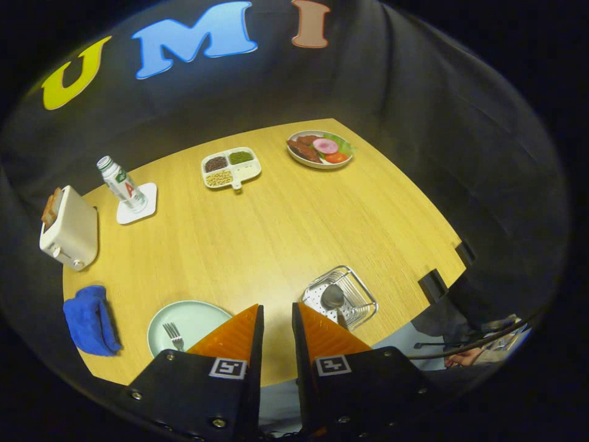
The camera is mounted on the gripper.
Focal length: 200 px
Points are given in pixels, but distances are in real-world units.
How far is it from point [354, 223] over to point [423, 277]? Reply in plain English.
The distance from point [354, 223] to point [423, 277] is 0.211 m.
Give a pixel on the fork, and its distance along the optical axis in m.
[173, 335], 0.247 m
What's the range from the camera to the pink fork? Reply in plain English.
This photo doesn't show any pink fork.
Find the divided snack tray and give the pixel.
[230, 167]
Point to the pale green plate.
[199, 316]
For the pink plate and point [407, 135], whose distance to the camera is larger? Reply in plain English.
I can't see the pink plate here.
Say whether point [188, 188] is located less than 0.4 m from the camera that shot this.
Nope
